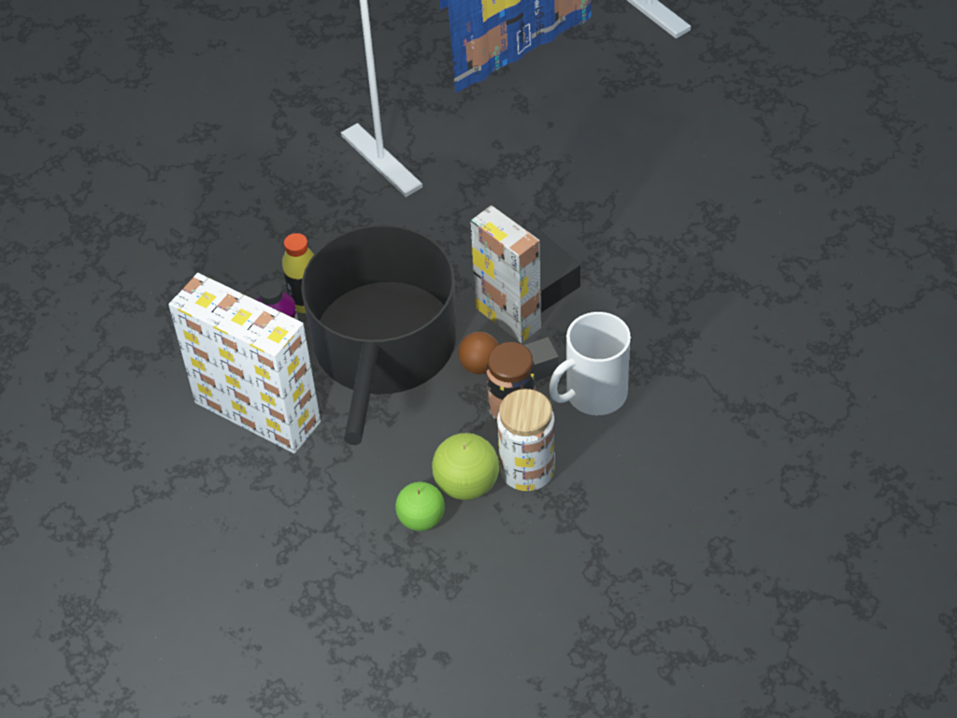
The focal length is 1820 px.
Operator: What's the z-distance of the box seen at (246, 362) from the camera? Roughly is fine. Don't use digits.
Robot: two hundred twenty-four centimetres
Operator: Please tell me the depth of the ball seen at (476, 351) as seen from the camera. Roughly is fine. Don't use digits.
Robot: two hundred thirty-seven centimetres
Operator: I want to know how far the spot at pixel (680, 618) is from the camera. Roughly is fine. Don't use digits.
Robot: two hundred eighteen centimetres
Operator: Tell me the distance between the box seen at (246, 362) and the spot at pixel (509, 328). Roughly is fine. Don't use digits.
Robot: thirty-nine centimetres
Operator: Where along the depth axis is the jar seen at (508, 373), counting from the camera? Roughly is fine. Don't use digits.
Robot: two hundred twenty-eight centimetres
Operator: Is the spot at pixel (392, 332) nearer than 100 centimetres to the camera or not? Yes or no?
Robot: no
